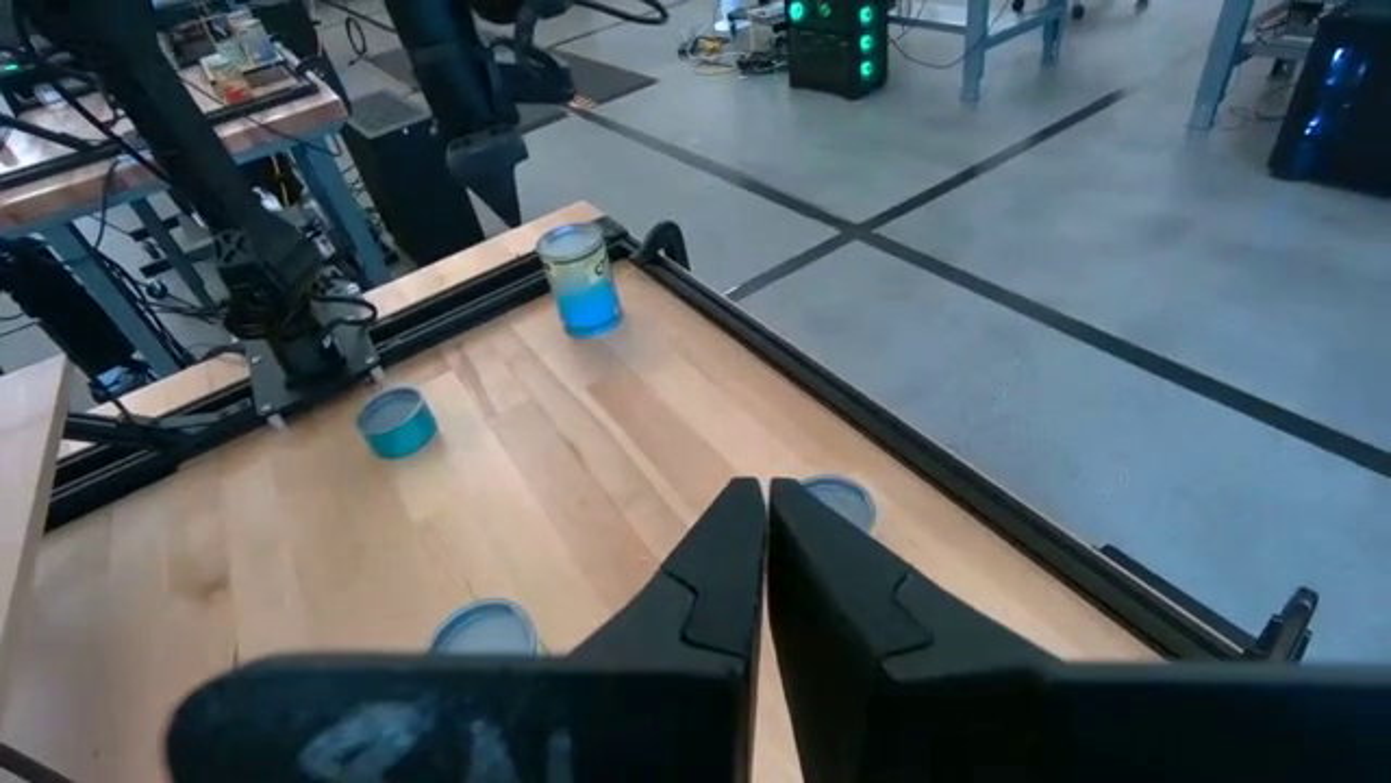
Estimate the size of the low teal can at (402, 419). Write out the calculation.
Actual span ≈ 6.0 cm
Edge pixels: (367, 440), (427, 405)
Span in the image = √((427 − 367)² + (440 − 405)²) = 69 px
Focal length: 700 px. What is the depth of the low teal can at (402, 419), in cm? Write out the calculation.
Depth = focal length × actual span / span in the image = 700 × 6.0 / 69 = 60.9 cm
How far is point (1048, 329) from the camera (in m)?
1.969
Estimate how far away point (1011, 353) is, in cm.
191.4
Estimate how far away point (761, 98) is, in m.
3.756
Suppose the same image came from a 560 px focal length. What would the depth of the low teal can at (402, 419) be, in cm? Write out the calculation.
Depth = focal length × actual span / span in the image = 560 × 6.0 / 69 = 48.7 cm
